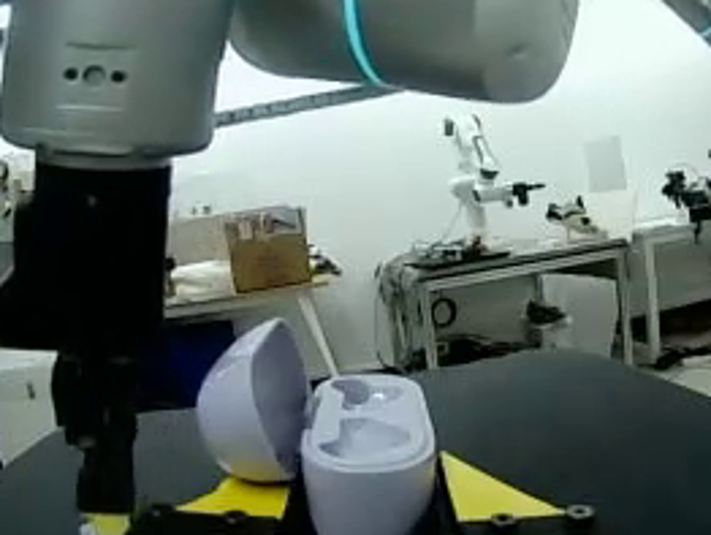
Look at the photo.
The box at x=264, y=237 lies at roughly 8.1 feet from the camera.
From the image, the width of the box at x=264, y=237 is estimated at 1.1 feet.
